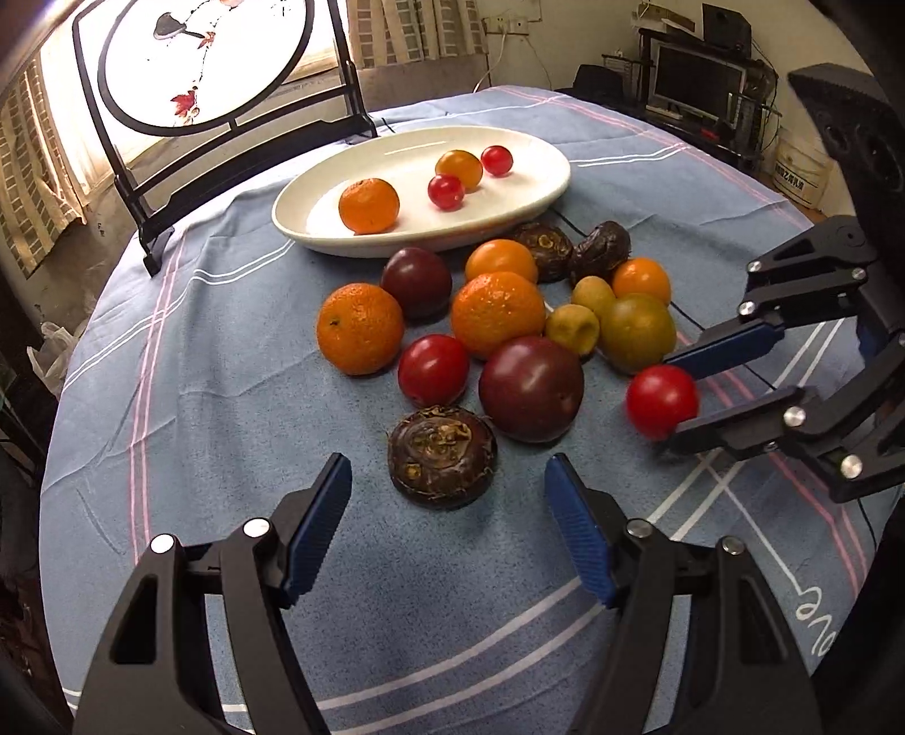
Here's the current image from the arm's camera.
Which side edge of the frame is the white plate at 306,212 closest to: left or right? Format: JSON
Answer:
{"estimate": "left"}
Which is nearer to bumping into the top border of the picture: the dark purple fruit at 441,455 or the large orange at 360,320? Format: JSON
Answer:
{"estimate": "the large orange"}
